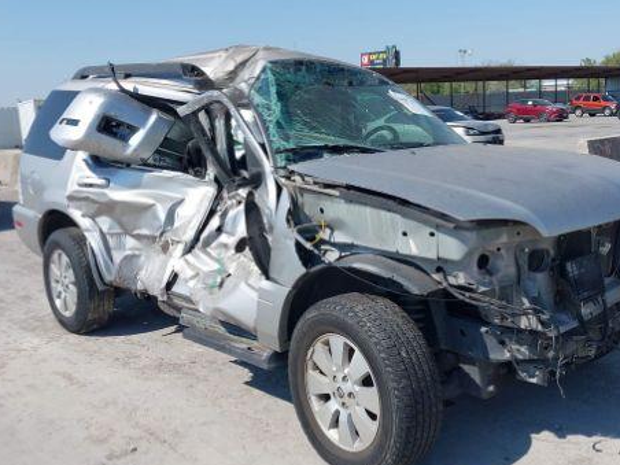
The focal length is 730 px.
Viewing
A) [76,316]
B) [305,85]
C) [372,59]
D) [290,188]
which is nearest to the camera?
[290,188]

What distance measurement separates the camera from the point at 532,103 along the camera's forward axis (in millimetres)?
48931

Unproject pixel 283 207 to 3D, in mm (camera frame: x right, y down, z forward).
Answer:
(-146, -136, 4037)

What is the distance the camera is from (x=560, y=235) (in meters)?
3.35

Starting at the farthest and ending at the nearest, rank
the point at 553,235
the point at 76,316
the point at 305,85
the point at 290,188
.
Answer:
1. the point at 76,316
2. the point at 305,85
3. the point at 290,188
4. the point at 553,235

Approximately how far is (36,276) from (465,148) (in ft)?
18.2

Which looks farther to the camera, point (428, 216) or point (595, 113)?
point (595, 113)

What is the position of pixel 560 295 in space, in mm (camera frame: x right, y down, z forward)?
(1252, 316, 3587)

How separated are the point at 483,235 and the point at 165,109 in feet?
9.52

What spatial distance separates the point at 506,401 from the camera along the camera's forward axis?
4.34m

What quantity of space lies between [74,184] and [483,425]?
12.0 feet

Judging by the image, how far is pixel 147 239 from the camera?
5247mm

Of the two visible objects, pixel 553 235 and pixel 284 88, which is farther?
pixel 284 88

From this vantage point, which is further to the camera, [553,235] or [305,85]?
[305,85]

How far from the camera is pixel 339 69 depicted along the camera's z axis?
5068 mm

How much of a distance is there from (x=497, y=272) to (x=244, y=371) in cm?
225

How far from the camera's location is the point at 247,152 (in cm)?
440

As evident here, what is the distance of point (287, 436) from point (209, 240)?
4.48ft

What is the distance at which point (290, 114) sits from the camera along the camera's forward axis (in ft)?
14.8

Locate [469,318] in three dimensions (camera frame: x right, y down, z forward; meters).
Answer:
(0.77, 0.42, 3.48)

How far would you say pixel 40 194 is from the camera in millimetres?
6324

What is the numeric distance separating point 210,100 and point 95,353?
2.22m

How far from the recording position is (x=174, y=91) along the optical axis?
16.6 ft
